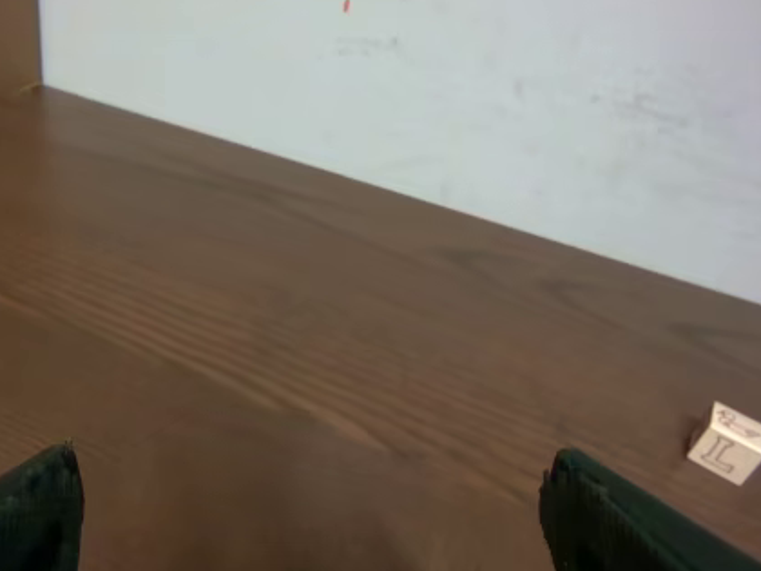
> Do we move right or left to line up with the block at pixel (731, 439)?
Right
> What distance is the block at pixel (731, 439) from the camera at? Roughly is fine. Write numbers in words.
Thirty-four centimetres
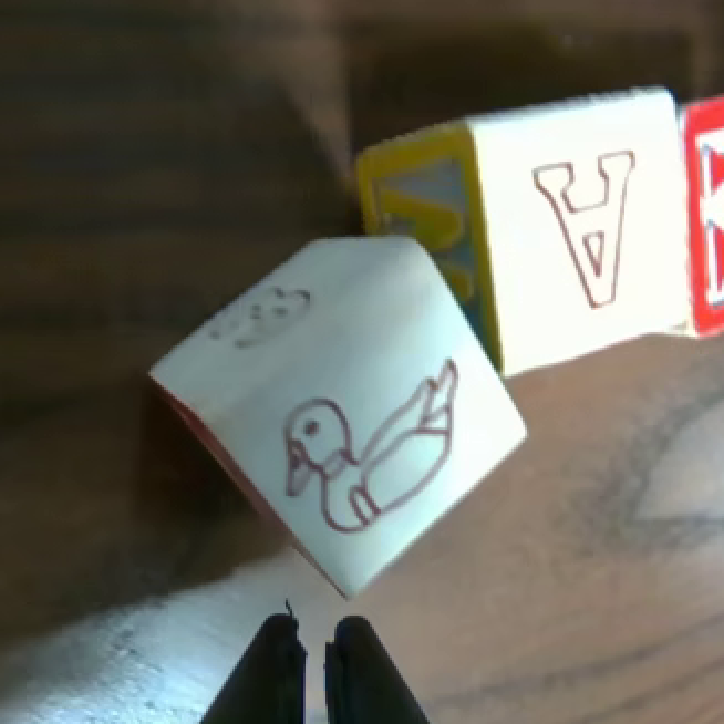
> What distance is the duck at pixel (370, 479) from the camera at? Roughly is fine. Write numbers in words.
Eight centimetres
